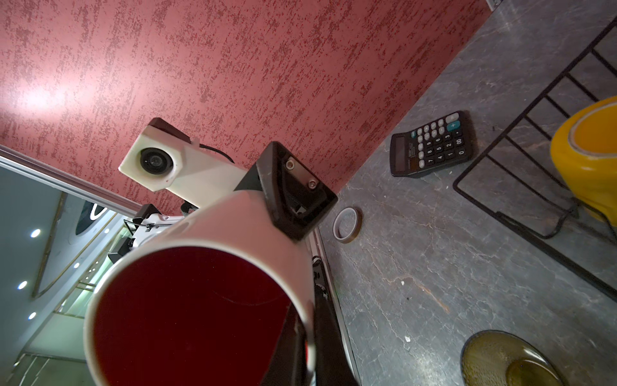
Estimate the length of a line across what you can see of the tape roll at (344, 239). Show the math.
Physical size ≈ 9.0 cm
Edges: (341, 242), (353, 208)
Size in pixels = √((353 - 341)² + (242 - 208)²) = 36 px
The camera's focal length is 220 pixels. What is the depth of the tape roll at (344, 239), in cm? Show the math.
Distance from the camera = focal length · physical size / size in pixels = 220 · 9.0 / 36 = 55.0 cm
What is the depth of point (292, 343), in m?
0.067
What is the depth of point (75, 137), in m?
0.565
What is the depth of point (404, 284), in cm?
38.3
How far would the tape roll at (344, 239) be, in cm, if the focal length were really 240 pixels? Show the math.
Distance from the camera = focal length · physical size / size in pixels = 240 · 9.0 / 36 = 60.0 cm
